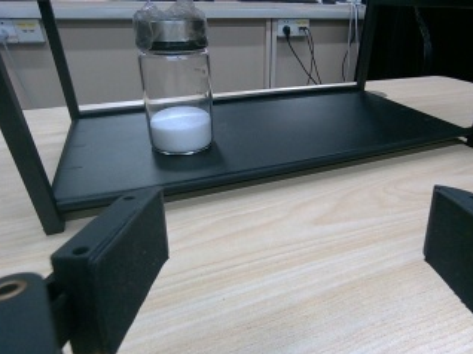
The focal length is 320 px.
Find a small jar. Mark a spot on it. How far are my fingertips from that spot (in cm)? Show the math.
Where the fingertips would meet: pixel (296, 200), depth: about 11.4 cm
Small jar: pixel (173, 60), depth: about 24.2 cm
Ahead = object depth - fingertip depth = 24.2 - 11.4 = 12.8 cm
Right of the fingertips: about -8.2 cm
Down from the fingertips: about -9.7 cm
Straight-line distance = sqrt(ahead^2 + right^2 + down^2) = sqrt(12.8^2 + (-8.2)^2 + (-9.7)^2) = 18.0 cm
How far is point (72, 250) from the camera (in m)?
0.063
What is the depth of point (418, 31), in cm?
140.7
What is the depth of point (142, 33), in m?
0.236
